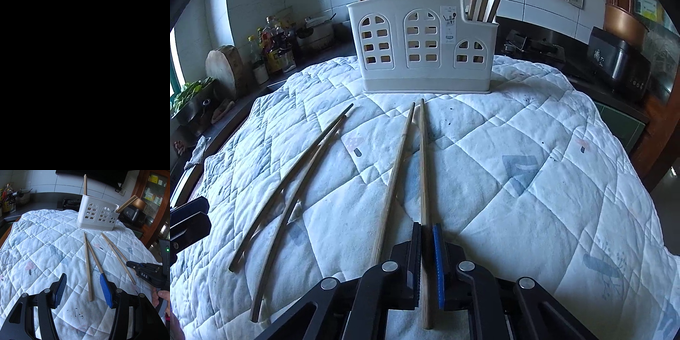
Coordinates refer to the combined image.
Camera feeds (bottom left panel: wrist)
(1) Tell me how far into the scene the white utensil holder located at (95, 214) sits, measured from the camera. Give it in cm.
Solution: 30.3cm
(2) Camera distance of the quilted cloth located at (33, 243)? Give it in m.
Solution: 0.208m
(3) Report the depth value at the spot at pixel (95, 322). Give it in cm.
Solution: 10.9cm
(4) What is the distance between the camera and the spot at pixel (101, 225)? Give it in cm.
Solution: 35.2cm
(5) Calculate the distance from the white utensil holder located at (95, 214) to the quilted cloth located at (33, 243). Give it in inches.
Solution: 10.2in
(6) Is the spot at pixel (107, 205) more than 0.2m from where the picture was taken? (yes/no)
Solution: yes
